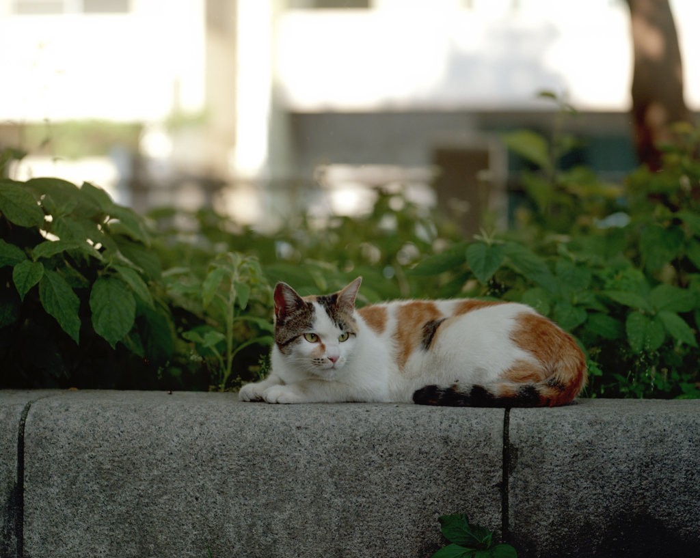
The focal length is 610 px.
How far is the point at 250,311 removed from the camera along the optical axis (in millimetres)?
2801

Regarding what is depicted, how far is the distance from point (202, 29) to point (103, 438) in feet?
30.7

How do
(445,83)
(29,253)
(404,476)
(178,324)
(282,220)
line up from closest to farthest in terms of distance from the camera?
(404,476)
(29,253)
(178,324)
(282,220)
(445,83)

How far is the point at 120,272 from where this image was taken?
7.16 feet

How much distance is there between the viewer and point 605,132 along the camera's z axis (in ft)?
34.8

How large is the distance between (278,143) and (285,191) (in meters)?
2.93

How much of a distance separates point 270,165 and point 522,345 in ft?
27.9

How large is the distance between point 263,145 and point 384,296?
743 cm

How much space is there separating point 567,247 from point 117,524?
2.26m

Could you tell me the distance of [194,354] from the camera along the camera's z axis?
100.0 inches

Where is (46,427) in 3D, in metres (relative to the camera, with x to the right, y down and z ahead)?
(-0.95, 0.46, 1.90)

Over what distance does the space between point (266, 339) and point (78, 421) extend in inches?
32.7

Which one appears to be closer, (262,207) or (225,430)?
(225,430)

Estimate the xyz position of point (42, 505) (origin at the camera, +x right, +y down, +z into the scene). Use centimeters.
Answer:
(-95, 70, 187)

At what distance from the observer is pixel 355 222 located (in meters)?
4.16

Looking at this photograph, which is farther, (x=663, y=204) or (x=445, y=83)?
(x=445, y=83)

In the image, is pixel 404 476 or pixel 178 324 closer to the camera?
pixel 404 476

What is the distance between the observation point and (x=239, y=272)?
8.51 feet

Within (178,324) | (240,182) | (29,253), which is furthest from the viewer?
(240,182)

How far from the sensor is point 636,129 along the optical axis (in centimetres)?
402

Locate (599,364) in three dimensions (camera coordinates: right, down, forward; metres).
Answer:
(1.00, 0.34, 2.44)

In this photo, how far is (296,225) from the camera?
4754 millimetres

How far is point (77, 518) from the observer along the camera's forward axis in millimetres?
1872
